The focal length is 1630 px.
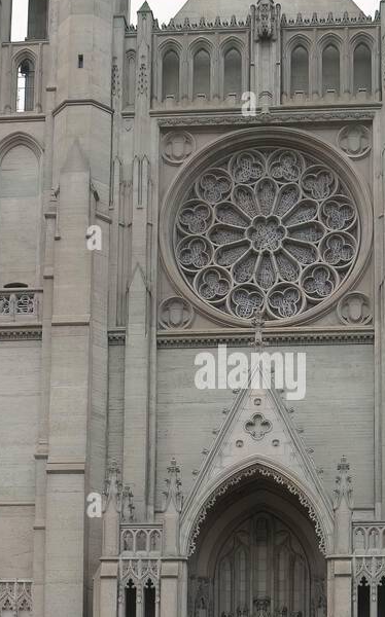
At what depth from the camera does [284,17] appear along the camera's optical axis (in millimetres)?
45948

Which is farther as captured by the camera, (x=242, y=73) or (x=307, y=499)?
(x=242, y=73)

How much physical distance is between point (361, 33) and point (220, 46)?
3.94 metres

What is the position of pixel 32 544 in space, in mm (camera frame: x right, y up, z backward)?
(-4149, -6112, -41945)

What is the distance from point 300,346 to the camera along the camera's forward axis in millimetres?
42835

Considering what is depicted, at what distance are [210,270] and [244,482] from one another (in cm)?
677

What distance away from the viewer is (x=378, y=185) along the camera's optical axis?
4384 centimetres

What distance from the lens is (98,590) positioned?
38.7m

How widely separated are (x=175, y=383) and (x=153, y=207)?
4974 mm

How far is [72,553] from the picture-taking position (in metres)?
40.6

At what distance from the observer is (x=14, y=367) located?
43564 millimetres

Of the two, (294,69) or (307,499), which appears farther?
(294,69)

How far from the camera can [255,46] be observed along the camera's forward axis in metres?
45.4

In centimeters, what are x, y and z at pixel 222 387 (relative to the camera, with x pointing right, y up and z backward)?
(80, -208, -4289)

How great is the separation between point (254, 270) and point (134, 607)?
34.5 feet

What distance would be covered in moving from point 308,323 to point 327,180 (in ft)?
14.6

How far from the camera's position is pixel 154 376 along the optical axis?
43.0 m

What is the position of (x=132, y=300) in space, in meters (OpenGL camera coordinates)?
(-1.59, 0.20, -43.20)

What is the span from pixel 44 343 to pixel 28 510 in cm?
441

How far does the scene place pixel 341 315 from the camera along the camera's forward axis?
43165 millimetres
